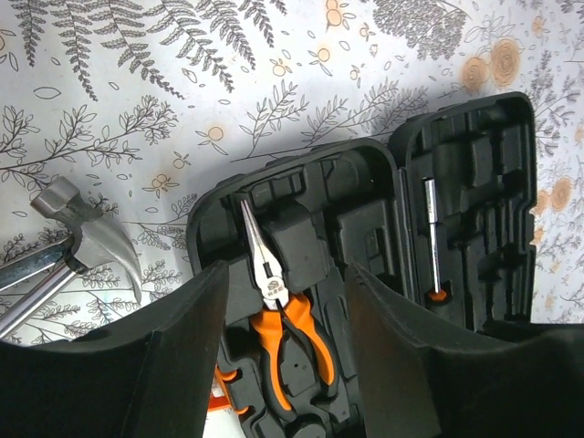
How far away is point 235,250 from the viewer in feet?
0.682

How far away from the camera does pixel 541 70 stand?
33.1cm

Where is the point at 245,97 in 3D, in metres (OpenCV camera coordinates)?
(-0.029, -0.075, 0.210)

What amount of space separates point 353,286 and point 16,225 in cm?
16.5

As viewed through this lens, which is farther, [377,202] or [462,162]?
[462,162]

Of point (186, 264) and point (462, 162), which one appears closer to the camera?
point (186, 264)

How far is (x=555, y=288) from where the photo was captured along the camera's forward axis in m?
0.437

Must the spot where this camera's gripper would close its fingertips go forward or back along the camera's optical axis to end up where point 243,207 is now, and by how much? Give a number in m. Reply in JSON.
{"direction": "forward", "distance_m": 0.055}

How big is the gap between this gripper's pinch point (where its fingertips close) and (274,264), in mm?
68

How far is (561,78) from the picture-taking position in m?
0.348

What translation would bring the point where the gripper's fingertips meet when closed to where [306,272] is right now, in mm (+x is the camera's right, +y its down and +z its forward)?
(11, 12, 75)

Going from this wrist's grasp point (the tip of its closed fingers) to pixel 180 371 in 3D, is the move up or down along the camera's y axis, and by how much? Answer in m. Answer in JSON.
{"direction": "down", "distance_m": 0.017}

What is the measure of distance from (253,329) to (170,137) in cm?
12.5

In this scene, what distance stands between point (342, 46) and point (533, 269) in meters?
0.276

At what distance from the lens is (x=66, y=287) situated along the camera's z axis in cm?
18.9

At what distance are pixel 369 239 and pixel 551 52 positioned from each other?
27.4 cm

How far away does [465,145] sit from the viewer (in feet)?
0.908

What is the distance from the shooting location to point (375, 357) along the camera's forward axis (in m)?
0.097

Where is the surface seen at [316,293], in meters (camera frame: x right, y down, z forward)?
(0.015, 0.046, 0.234)

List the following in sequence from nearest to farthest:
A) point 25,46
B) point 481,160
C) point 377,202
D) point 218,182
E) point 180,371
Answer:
point 180,371 < point 25,46 < point 218,182 < point 377,202 < point 481,160

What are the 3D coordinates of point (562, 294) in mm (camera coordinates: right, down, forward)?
(344, 90, 449)

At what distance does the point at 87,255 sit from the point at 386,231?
181 mm

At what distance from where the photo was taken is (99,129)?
0.180 meters

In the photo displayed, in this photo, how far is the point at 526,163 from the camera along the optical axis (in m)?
0.301

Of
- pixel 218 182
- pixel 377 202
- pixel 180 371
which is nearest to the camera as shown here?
pixel 180 371

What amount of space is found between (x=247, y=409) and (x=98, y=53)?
8.61 inches

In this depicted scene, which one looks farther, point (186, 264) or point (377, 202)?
point (377, 202)
